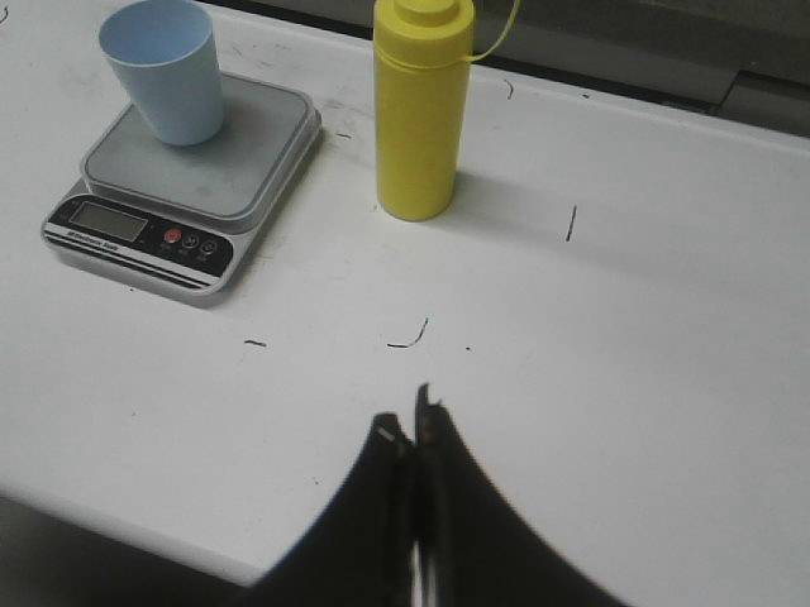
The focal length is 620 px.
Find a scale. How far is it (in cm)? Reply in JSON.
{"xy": [165, 220], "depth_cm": 46.2}
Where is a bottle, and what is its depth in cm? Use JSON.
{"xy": [423, 37], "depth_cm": 36.2}
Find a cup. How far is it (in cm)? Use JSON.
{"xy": [156, 43], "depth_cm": 45.5}
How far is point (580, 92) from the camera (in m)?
0.59
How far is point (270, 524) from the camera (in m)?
0.37
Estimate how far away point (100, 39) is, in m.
0.42
